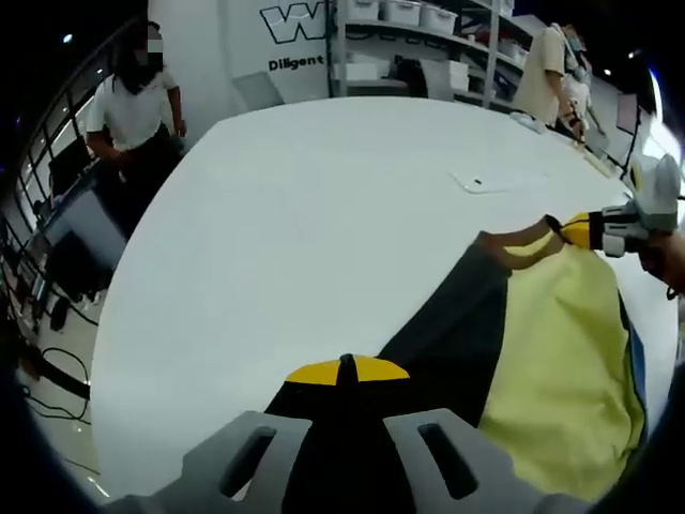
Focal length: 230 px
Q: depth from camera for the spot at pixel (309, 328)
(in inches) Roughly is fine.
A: 6 inches.
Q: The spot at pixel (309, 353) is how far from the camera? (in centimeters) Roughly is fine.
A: 13 centimeters.
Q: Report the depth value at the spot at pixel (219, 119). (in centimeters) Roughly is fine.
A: 150 centimeters.
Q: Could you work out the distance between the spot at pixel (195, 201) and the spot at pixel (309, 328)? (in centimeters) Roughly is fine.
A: 24 centimeters.
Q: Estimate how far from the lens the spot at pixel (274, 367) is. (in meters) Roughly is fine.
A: 0.12 meters.
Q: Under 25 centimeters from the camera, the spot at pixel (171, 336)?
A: Yep.
